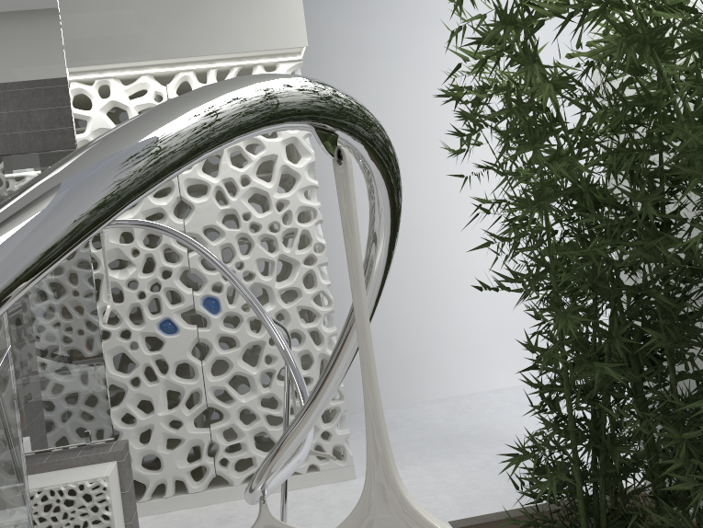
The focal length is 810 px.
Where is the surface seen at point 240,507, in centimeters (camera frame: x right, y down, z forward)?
(-78, 170, 576)

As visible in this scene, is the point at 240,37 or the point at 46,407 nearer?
the point at 46,407

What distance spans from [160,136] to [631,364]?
328 centimetres

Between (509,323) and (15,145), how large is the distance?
19.9 feet

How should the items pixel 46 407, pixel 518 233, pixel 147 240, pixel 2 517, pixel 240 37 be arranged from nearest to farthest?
pixel 2 517 < pixel 46 407 < pixel 518 233 < pixel 240 37 < pixel 147 240

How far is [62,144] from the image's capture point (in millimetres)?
3572

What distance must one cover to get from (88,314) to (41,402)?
426 millimetres

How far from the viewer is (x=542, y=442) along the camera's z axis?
3.44 m

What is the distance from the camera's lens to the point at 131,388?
19.1 ft

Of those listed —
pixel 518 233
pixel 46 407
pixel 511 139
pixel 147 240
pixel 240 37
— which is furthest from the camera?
pixel 147 240

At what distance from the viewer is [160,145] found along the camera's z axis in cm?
65

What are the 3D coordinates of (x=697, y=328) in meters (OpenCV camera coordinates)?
(1.34, 0.25, 3.15)

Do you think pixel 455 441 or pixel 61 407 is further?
pixel 455 441

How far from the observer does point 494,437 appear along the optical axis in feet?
22.0

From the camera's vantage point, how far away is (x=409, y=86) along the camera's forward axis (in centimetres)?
841

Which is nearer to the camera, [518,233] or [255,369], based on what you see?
[518,233]

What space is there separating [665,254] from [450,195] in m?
5.54

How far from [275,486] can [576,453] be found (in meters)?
1.28

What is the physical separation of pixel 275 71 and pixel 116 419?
275cm

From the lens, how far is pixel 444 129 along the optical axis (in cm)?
846

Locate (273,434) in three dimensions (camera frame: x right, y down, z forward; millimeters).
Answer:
(-566, 1236, 5972)

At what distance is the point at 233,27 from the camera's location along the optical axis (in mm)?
5495

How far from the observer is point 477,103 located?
406 centimetres
